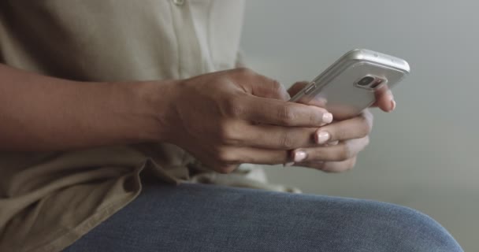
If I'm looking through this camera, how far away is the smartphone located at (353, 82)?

About 70 cm

